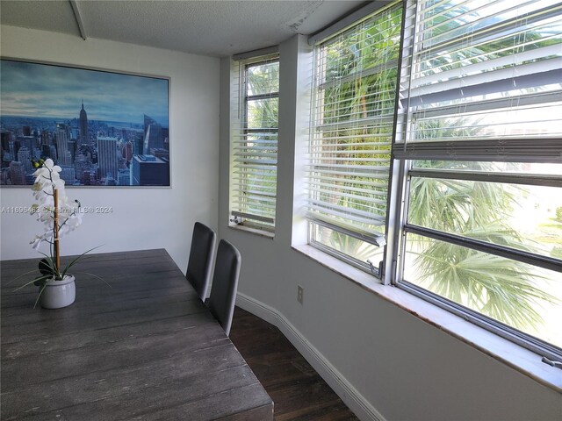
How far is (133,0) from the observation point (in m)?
1.99

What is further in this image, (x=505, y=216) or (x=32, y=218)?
(x=32, y=218)

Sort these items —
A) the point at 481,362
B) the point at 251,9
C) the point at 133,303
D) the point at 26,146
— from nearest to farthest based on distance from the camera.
the point at 481,362 → the point at 133,303 → the point at 251,9 → the point at 26,146

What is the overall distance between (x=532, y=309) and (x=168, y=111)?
2800 mm

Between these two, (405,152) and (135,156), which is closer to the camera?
(405,152)

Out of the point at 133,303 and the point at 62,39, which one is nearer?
the point at 133,303

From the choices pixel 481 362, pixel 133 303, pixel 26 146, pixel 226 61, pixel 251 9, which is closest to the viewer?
pixel 481 362

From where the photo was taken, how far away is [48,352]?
114cm

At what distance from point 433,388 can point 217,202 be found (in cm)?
237

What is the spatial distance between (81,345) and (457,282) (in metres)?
1.47

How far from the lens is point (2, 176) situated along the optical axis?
2516 millimetres

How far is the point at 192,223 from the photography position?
3.19 metres

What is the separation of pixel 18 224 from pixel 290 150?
2.13 metres

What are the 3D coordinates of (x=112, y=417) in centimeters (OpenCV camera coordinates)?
(-43, 52, 87)

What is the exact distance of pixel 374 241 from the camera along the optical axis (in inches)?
71.9

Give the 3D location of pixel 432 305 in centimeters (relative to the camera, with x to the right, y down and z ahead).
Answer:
(67, 42, 151)

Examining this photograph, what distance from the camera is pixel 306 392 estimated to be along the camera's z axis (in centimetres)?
203

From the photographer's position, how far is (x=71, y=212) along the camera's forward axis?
1.44 m

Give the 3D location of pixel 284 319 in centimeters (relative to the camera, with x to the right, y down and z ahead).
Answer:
(3, 86, 271)

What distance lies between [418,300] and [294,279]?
1110 millimetres

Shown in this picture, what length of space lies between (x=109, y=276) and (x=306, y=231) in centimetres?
135

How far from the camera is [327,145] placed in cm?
226

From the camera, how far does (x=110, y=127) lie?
2.75 m
